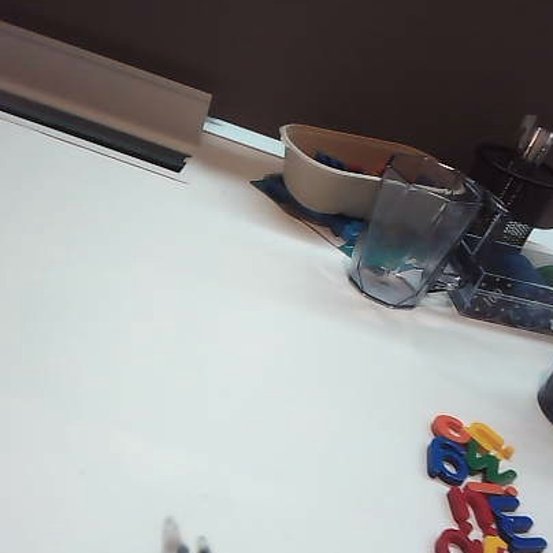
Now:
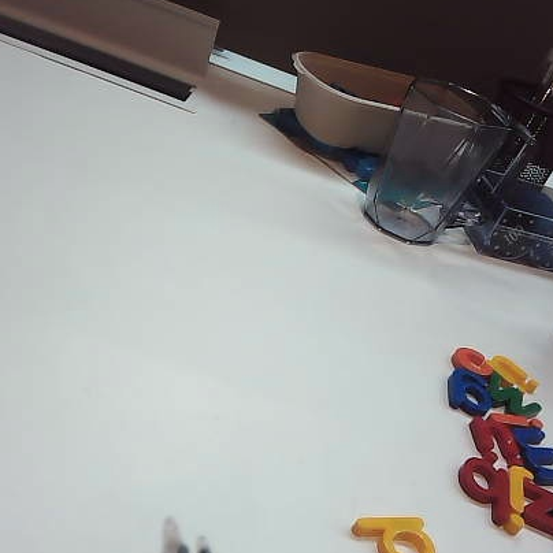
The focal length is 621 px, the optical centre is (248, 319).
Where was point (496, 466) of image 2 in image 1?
[471, 536]
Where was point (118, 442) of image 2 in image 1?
[110, 526]
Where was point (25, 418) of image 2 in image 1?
[23, 505]
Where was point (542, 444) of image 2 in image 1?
[517, 512]
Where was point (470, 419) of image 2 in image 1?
[447, 489]
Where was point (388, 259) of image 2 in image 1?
[371, 325]
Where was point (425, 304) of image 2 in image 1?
[406, 370]
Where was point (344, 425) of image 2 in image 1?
[326, 499]
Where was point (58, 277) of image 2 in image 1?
[56, 359]
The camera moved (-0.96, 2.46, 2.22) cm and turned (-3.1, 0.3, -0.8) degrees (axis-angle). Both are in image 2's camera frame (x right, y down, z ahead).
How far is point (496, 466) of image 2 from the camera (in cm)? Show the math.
Same point in image 1: (471, 536)
Lens distortion: small
With the camera's turn undone = (471, 536) rotated by (3.1, -0.3, 0.8) degrees = (461, 502)
Shift in y = 502 − 466 = 36 px
Pixels from centre = 502 − 319 = 183 px
Depth = (focal length × move down − pixels from centre × move ahead) ÷ shift = (621 × 2.46 − 183 × 2.22) ÷ 36 = (1527.66 − 406.26) ÷ 36 = 1121.4 ÷ 36 = 31.2 cm
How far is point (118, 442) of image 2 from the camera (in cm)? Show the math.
Same point in image 1: (110, 526)
Lens distortion: small
With the camera's turn undone = (110, 526) rotated by (3.1, -0.3, 0.8) degrees = (106, 488)
Shift in y = 488 − 442 = 46 px
Pixels from centre = 488 − 319 = 169 px
Depth = (focal length × move down − pixels from centre × move ahead) ÷ shift = (621 × 2.46 − 169 × 2.22) ÷ 46 = (1527.66 − 375.18) ÷ 46 = 1152.48 ÷ 46 = 25.1 cm
